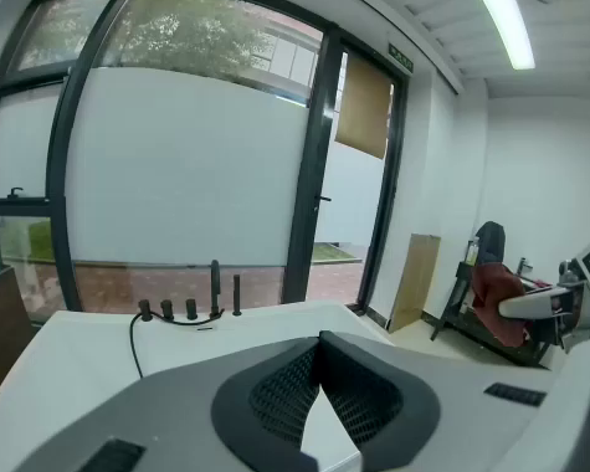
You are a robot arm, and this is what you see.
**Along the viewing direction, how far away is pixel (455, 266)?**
Approximately 5 feet.

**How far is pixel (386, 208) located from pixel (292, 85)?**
Approximately 4 feet.

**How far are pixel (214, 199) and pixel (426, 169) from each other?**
Approximately 6 feet.

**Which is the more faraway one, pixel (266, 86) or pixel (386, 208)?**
Pixel (386, 208).

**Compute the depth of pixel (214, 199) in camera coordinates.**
Approximately 4 feet.

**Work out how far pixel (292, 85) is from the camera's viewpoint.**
Approximately 4 feet.

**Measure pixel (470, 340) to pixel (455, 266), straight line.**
Approximately 3 feet.

